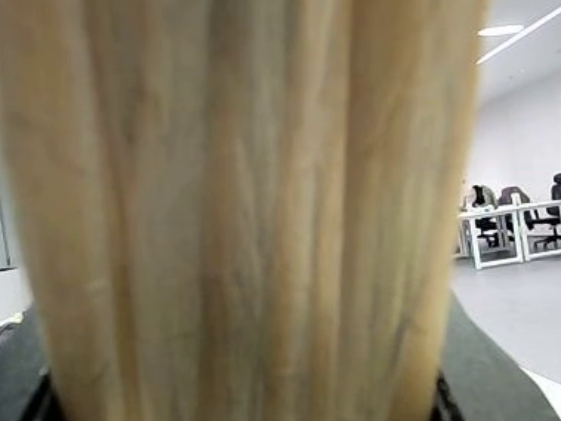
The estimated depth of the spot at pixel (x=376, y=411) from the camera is 2.3 in.
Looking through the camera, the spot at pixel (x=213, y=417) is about 2.3 in away.
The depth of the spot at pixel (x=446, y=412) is 2.3 in.
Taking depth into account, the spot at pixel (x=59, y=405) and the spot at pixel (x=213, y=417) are 0.8 in apart.
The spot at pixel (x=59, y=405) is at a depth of 2.3 in.
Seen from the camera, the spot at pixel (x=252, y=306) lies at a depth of 2.2 in.
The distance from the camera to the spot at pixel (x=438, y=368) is 2.4 in.
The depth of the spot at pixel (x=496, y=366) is 2.5 in.
